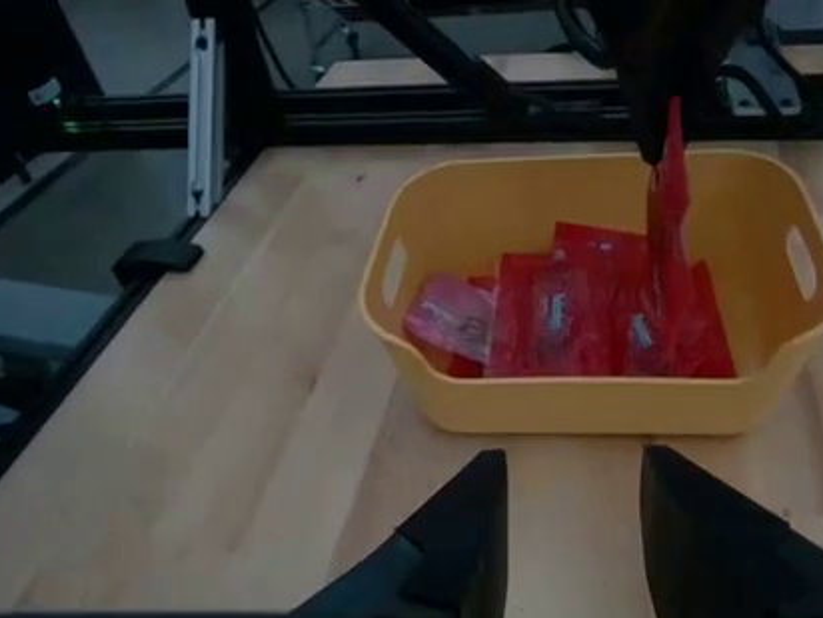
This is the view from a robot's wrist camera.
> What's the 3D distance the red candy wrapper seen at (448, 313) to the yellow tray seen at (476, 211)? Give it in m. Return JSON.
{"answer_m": 0.069}
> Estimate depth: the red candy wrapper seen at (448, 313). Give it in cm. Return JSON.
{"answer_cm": 34.8}
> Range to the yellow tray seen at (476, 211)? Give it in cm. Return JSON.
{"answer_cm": 37.7}
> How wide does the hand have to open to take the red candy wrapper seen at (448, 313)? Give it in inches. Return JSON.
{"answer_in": 1.6}
